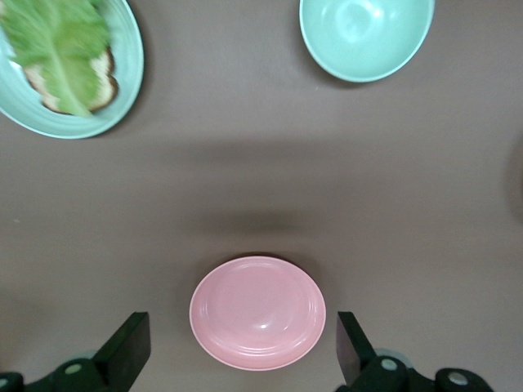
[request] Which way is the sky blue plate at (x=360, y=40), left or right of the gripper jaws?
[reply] right
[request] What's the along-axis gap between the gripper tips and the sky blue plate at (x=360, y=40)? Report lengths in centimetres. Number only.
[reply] 21.5
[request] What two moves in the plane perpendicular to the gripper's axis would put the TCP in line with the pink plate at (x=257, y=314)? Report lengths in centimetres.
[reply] left 0.1, then down 14.0
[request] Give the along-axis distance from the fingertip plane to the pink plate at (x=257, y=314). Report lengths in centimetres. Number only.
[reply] 30.6
